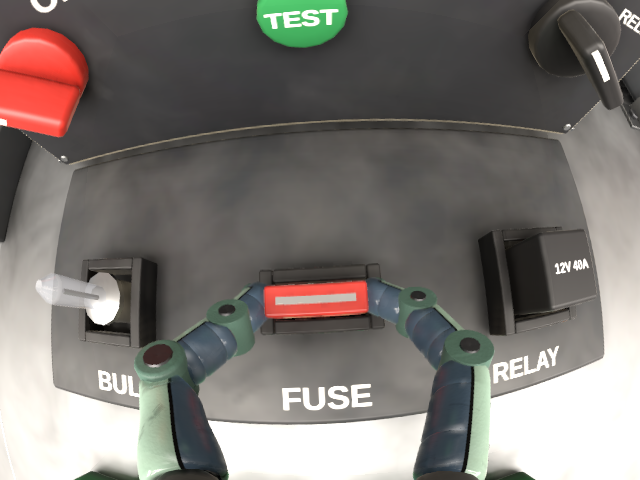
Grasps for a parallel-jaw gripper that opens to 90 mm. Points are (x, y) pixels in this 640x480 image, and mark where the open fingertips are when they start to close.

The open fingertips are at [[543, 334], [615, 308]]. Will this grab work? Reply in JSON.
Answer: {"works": false, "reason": "slips"}

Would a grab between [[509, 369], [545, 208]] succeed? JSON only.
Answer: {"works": false, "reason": "blocked"}

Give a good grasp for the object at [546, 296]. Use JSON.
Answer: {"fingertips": [[519, 211], [534, 351]]}

